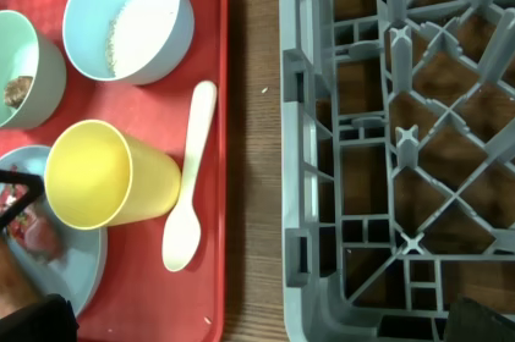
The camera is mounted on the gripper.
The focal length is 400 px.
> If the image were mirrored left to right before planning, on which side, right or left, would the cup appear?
right
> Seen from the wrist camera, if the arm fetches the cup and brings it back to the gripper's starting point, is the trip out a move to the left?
yes
